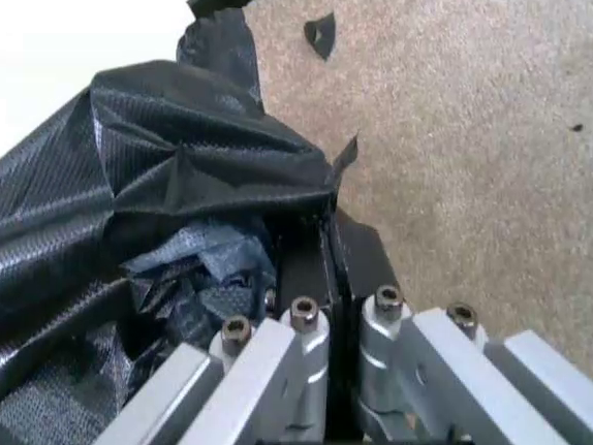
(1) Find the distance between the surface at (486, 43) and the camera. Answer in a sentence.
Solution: The distance between the lens and the surface at (486, 43) is 14.0 inches.
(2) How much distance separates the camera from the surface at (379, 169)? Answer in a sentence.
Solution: The z-distance from the camera to the surface at (379, 169) is 14.8 inches.
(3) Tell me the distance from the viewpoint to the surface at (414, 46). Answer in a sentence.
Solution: The z-distance from the camera to the surface at (414, 46) is 15.3 inches.
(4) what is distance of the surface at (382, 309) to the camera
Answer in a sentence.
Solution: Measured from the camera, the surface at (382, 309) is 3.5 inches away.
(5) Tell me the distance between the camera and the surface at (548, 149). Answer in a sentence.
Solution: The camera depth at the surface at (548, 149) is 12.3 inches.
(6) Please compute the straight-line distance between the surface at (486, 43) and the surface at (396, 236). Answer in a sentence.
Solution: Taking depth into account, the surface at (486, 43) and the surface at (396, 236) are 7.1 inches apart.
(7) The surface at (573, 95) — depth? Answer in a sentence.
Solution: The surface at (573, 95) sits 12.3 inches from the camera.
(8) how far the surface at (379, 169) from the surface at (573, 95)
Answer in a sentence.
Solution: The direct distance between the surface at (379, 169) and the surface at (573, 95) works out to 7.1 inches.
